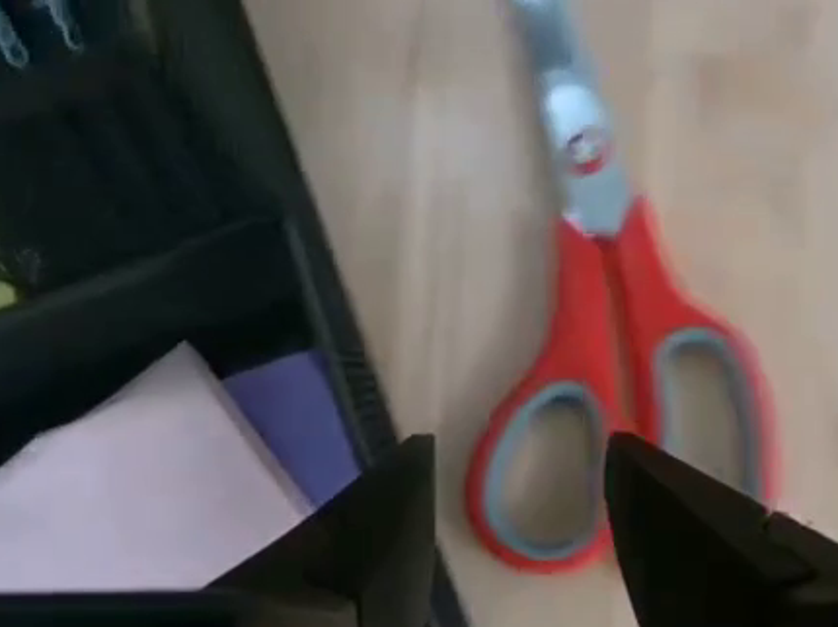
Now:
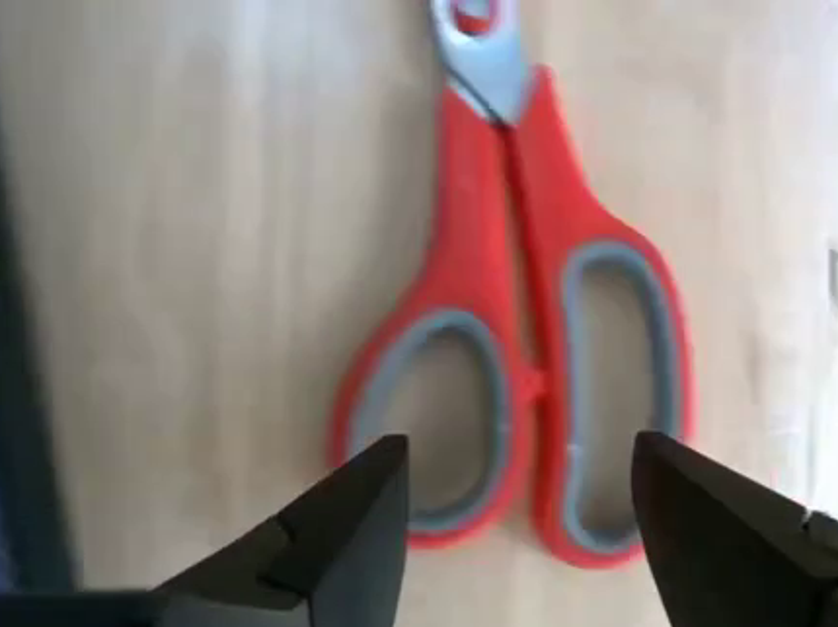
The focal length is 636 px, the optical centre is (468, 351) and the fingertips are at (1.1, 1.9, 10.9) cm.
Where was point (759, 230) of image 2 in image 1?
out of view
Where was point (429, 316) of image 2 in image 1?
[547, 387]
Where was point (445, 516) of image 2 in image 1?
[555, 548]
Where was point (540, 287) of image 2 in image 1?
[639, 365]
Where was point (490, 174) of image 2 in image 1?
[596, 279]
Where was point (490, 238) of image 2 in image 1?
[596, 327]
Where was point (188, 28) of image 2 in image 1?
[379, 180]
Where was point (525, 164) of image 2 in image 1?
[625, 271]
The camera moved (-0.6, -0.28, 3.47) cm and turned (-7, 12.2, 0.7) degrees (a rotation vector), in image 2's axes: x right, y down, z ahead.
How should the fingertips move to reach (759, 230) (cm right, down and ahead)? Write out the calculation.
In image 1: out of view, so can't triangulate
Depth by eye ≈ 14.6 cm
Right of the camera = (x − centre x) × depth ÷ focal length = (759 − 468) × 14.6 ÷ 636 = 6.7 cm
Down from the camera = (y − centre y) × depth ÷ focal length = (230 − 351) × 14.6 ÷ 636 = -2.8 cm
From the fingertips = (right, down, depth) − fingertips = (6.7, -2.8, 14.6) − (1.1, 1.9, 10.9) = (5.6, -4.7, 3.7) cm
Between the fingers? no
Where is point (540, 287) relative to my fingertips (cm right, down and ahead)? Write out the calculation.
In image 1: (639, 365)
Lens distortion: small
Corrected for the turn = (639, 365) rotated by (7, -12.2, -0.7) degrees = (500, 286)
Disparity in x = 500 − 540 = -40 px
Pixels from centre = 500 − 468 = 32 px
Depth = (focal length × move right − pixels from centre × move ahead) ÷ disparity = (636 × (-0.6) − 32 × 3.47) ÷ (-40) = (-381.6 − 111.04) ÷ (-40) = -492.64 ÷ (-40) = 12.3 cm
Right of the camera = (x − centre x) × depth ÷ focal length = (540 − 468) × 12.3 ÷ 636 = 1.4 cm
Down from the camera = (y − centre y) × depth ÷ focal length = (287 − 351) × 12.3 ÷ 636 = -1.2 cm
From the fingertips = (right, down, depth) − fingertips = (1.4, -1.2, 12.3) − (1.1, 1.9, 10.9) = (0.3, -3.1, 1.4) cm
Between the fingers? no
